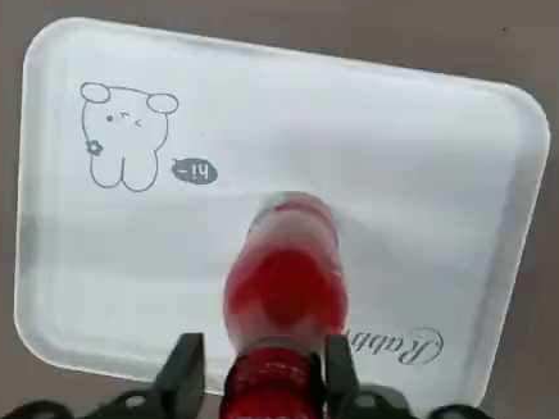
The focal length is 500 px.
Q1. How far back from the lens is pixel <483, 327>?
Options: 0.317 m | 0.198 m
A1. 0.317 m

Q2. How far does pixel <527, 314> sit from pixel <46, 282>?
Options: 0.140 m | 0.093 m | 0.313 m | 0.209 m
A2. 0.313 m

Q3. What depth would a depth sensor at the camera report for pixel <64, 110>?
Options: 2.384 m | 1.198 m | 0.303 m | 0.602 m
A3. 0.303 m

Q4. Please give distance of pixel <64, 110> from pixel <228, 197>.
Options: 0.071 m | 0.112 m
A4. 0.112 m

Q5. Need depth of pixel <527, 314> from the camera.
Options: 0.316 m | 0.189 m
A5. 0.316 m

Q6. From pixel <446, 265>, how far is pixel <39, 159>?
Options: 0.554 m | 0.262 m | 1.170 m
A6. 0.262 m

